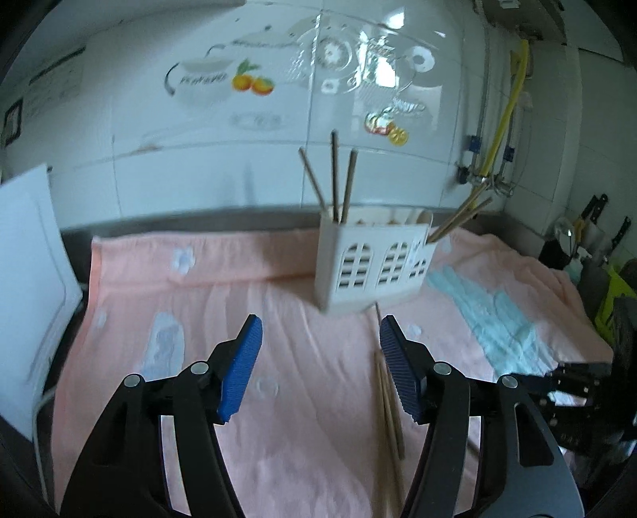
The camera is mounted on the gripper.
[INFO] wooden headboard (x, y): Not in frame.
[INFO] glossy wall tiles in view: Yes.
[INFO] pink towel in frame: Yes.
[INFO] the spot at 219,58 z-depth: 9.8 in.
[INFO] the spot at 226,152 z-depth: 13.2 in.
